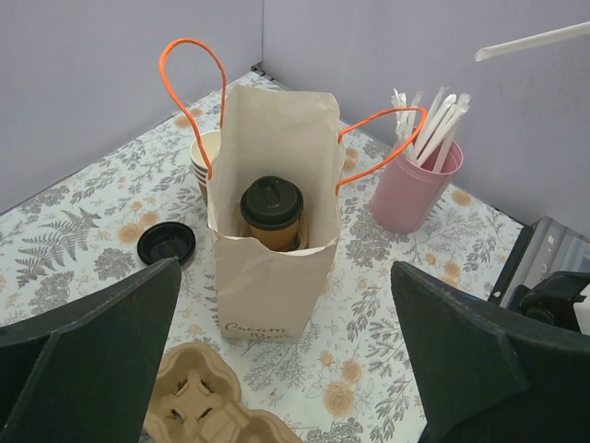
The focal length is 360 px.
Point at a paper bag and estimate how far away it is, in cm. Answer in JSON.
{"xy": [281, 134], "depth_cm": 46.4}
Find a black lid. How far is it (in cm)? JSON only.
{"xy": [271, 205], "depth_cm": 48.8}
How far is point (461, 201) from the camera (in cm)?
71.5
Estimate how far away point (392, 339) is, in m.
0.537
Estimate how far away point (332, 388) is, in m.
0.488
